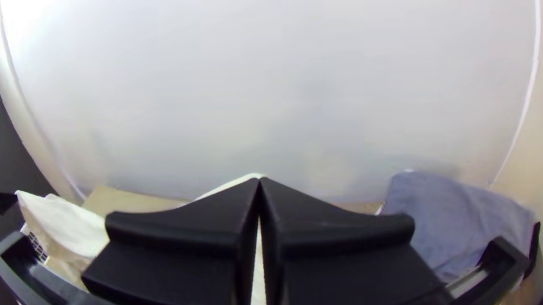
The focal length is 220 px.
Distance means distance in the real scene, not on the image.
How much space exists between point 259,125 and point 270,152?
70 mm

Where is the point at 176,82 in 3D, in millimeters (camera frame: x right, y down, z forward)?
(-193, -138, 402)

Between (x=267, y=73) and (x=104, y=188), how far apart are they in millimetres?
741

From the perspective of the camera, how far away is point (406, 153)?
0.441 meters

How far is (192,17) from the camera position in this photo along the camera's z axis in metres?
0.314

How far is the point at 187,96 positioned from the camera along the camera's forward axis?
1.377 ft

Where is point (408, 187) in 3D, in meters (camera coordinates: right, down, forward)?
(0.209, 0.060, 0.291)

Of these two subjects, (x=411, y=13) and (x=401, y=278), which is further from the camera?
(x=411, y=13)

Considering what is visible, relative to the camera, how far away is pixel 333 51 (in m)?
0.331

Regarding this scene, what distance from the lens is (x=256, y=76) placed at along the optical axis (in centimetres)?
37.8

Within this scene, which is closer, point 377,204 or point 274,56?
point 274,56

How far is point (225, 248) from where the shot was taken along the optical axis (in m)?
0.039

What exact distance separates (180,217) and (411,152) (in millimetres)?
520

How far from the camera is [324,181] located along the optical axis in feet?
1.703

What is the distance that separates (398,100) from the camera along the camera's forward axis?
368mm

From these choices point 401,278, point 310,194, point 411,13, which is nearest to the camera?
point 401,278

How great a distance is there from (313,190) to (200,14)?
1.527ft

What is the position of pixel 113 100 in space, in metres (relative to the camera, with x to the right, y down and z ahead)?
(-0.405, -0.123, 0.451)

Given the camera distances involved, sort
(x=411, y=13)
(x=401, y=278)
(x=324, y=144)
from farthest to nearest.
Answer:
(x=324, y=144) → (x=411, y=13) → (x=401, y=278)

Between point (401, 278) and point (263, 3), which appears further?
point (263, 3)

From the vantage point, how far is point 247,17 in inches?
12.20

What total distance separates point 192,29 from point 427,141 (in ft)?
1.772

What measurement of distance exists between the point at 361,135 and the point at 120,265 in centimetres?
45.3
